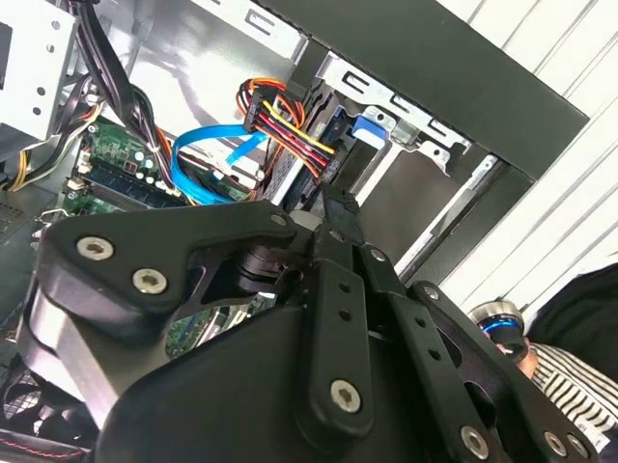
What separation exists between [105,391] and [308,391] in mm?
33

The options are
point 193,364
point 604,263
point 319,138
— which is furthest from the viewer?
point 604,263

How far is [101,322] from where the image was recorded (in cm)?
6.7

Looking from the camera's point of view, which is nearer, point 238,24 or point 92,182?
point 238,24

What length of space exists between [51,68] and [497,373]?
20.4 cm

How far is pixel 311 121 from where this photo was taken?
0.774 feet

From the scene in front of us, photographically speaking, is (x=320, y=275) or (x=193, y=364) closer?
(x=193, y=364)

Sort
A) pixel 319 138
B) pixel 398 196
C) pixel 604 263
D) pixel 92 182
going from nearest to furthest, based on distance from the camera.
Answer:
pixel 319 138, pixel 398 196, pixel 92 182, pixel 604 263

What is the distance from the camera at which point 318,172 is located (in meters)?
0.199

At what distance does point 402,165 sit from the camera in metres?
0.322

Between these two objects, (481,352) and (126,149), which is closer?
(481,352)

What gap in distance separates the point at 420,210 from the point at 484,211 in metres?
0.058

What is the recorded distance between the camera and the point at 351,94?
17.0 centimetres

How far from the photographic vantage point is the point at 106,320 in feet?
0.217

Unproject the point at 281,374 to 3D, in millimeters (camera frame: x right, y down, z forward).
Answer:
(-5, 27, 70)

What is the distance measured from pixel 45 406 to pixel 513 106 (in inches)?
16.56

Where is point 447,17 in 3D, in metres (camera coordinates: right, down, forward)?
(0.056, -0.084, 0.151)

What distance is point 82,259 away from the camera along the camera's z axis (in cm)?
6.7

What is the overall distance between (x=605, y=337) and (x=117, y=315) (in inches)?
34.04

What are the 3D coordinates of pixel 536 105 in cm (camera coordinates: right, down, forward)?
(10.3, -5.6, 17.0)

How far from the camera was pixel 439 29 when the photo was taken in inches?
6.01

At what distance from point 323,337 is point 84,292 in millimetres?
43

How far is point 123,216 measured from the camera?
3.21 inches
